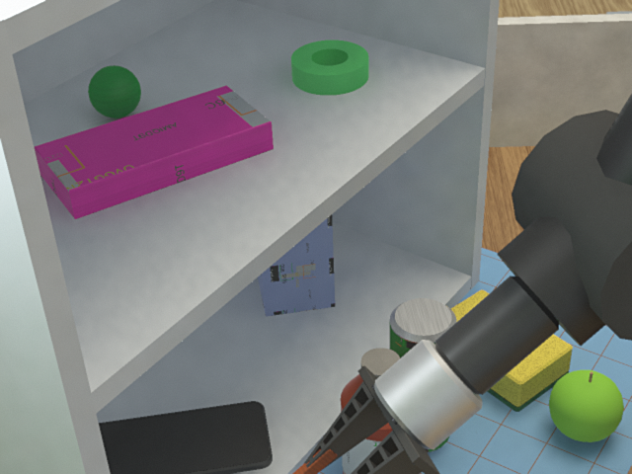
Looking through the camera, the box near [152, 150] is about 76.4 cm away.
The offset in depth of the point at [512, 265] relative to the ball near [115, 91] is -21.7 cm.
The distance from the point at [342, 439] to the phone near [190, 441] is 24.3 cm.
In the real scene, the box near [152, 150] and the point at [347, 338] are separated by 30.4 cm, point to point.
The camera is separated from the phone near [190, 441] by 86.7 cm.
